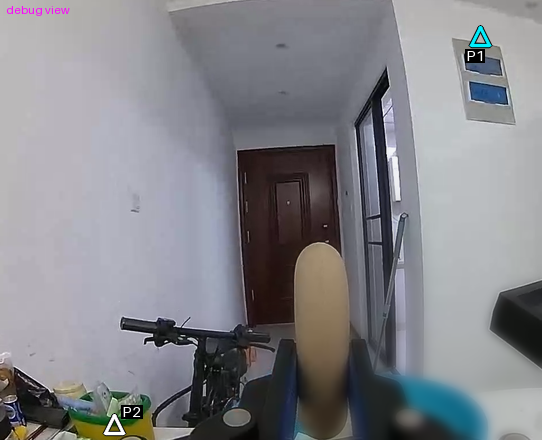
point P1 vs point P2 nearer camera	point P2
